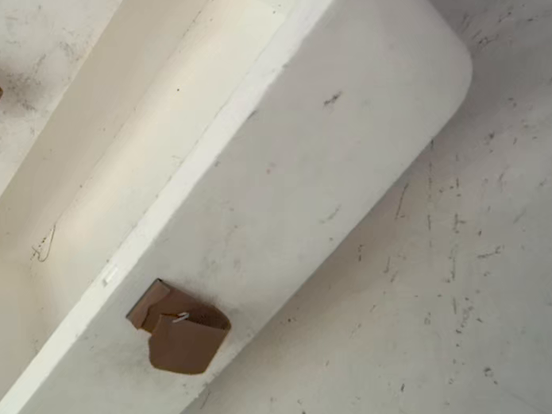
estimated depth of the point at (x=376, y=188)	0.227 metres
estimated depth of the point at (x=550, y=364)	0.254 metres
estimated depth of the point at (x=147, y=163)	0.323 metres
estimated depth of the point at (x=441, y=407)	0.268 metres
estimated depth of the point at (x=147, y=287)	0.196 metres
